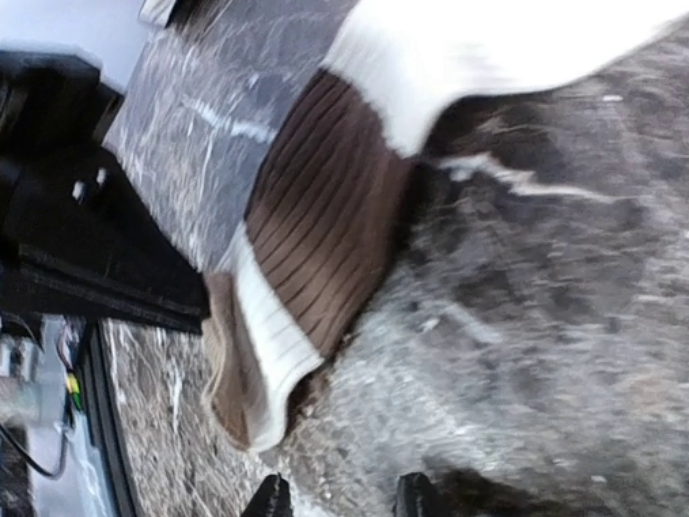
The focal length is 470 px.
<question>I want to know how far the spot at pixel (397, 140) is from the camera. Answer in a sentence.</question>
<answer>That's 0.113 m.</answer>
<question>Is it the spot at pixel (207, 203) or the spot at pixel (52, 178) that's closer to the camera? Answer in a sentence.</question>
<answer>That's the spot at pixel (52, 178).</answer>
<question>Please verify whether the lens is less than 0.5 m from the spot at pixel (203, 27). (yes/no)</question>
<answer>Yes</answer>
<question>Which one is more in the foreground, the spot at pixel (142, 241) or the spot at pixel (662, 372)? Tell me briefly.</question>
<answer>The spot at pixel (662, 372), I think.</answer>
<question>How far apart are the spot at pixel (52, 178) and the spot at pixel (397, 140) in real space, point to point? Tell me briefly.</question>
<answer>Just about 0.098 m.</answer>
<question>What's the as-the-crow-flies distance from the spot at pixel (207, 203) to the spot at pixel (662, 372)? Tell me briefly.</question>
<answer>Somewhere around 0.196 m.</answer>
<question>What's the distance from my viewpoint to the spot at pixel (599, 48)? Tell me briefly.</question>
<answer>Looks like 0.081 m.</answer>
